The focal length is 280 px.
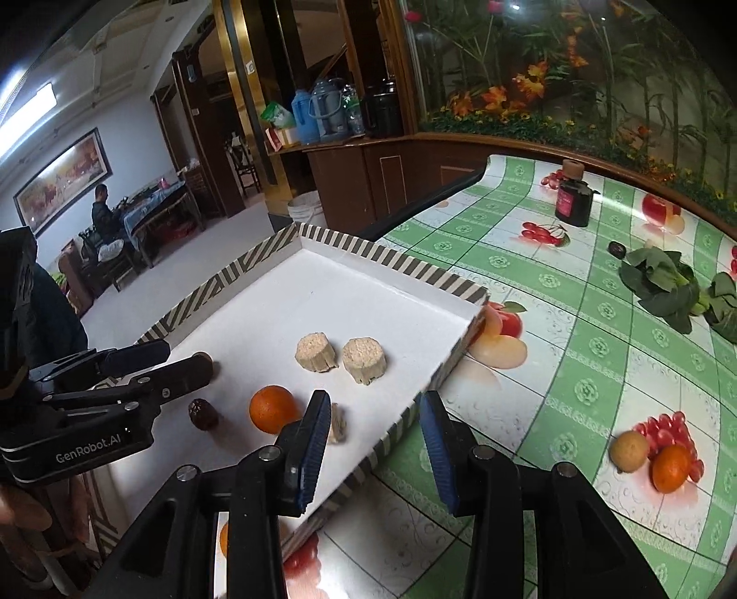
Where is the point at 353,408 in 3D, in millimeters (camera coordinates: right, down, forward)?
(-12, 53, 183)

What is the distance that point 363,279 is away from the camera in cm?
26.8

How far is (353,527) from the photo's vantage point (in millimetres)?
131

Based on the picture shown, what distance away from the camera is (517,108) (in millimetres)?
777

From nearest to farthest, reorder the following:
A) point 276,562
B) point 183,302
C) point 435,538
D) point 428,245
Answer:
1. point 276,562
2. point 435,538
3. point 183,302
4. point 428,245

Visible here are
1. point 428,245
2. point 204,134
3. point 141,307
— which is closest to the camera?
point 428,245

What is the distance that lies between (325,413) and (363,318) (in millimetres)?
134

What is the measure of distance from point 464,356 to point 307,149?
159.1cm

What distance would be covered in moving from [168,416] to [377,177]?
138.8cm

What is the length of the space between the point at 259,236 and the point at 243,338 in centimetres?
250.0

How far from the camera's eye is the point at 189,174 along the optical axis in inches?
115.11

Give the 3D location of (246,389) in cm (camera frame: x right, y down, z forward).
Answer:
(-9.7, 4.7, 20.2)

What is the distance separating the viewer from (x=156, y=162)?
292.7cm

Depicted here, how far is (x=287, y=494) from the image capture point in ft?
0.220

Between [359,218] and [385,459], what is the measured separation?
1.516 meters

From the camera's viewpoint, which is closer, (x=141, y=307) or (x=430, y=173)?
(x=430, y=173)

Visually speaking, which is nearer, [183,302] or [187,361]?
[187,361]

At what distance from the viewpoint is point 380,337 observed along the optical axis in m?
0.221

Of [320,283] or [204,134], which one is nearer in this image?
[320,283]

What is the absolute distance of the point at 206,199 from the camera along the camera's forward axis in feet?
9.956

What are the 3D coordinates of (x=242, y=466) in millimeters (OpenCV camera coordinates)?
(-38, 41, 71)

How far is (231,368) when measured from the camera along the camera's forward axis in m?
0.217

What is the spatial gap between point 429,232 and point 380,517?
31.3cm
